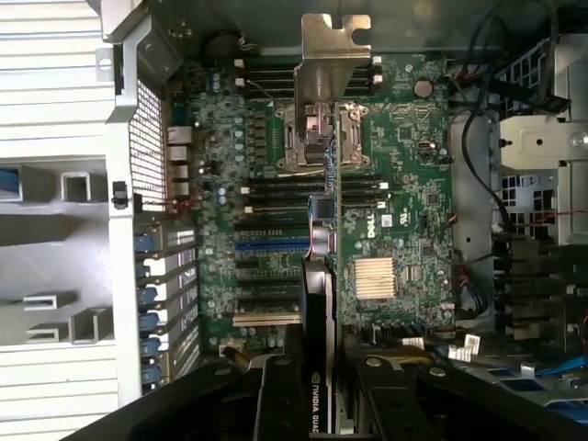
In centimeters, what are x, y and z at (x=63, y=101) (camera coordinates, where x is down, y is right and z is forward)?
(-14.1, -26.5, 41.3)

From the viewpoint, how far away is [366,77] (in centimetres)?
39.3

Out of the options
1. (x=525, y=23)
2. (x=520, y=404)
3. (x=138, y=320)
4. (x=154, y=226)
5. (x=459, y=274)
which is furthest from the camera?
(x=459, y=274)

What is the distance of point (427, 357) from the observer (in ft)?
1.109

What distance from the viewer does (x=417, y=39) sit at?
0.374 m

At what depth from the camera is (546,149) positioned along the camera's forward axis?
324 mm

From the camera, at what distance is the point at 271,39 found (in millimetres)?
368

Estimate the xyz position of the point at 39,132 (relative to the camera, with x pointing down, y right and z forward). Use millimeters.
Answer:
(-105, -293, 413)

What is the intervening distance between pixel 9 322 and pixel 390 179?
1.509 feet

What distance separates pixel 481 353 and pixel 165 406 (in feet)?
1.136

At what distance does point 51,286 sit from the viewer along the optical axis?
410 mm

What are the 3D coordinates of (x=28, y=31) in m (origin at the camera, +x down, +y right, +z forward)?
(-0.220, -0.304, 0.410)

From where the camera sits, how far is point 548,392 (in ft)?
0.995

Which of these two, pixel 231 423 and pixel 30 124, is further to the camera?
pixel 30 124

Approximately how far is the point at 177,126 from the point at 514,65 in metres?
0.362

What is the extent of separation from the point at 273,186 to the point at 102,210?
19.8 cm

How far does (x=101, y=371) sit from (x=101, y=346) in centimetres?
3.0

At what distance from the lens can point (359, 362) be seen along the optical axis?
0.389ft

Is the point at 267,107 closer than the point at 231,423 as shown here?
No

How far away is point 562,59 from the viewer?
0.325 meters

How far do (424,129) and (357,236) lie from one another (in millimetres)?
140

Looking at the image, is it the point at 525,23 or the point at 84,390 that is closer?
the point at 525,23

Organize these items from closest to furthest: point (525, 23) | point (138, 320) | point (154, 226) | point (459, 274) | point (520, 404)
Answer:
1. point (520, 404)
2. point (138, 320)
3. point (154, 226)
4. point (525, 23)
5. point (459, 274)
